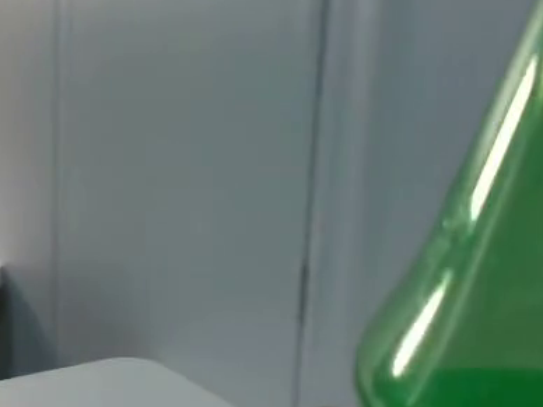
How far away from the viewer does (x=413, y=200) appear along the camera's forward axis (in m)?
0.544

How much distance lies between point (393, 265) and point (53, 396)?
0.318 meters

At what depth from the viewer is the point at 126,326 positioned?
2.701ft

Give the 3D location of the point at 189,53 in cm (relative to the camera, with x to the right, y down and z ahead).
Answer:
(-6.8, -12.4, 70.6)

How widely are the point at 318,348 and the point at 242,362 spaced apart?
0.092 m

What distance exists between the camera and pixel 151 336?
2.591 ft

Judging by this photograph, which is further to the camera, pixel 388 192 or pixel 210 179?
pixel 210 179

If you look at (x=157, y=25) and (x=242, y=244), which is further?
(x=157, y=25)

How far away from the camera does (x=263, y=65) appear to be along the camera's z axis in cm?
63.9

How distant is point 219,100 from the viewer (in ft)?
2.238

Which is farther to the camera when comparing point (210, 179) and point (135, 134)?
point (135, 134)

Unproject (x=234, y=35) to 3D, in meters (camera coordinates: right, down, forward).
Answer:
(-0.029, -0.129, 0.662)

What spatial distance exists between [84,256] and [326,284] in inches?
13.89

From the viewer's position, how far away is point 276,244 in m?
0.646

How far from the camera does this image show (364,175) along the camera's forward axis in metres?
0.573

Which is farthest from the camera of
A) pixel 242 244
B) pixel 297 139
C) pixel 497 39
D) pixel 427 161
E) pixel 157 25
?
pixel 157 25

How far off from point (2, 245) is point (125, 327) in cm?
28.3

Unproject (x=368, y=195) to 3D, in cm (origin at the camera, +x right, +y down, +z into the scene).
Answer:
(6.4, -0.5, 57.2)

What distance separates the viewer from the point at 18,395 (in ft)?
2.274

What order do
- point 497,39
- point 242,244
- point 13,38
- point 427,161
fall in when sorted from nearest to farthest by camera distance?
point 497,39 → point 427,161 → point 242,244 → point 13,38

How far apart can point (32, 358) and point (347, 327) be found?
1.733 feet

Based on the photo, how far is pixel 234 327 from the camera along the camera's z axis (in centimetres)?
69.4

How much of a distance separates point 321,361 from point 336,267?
0.073 m
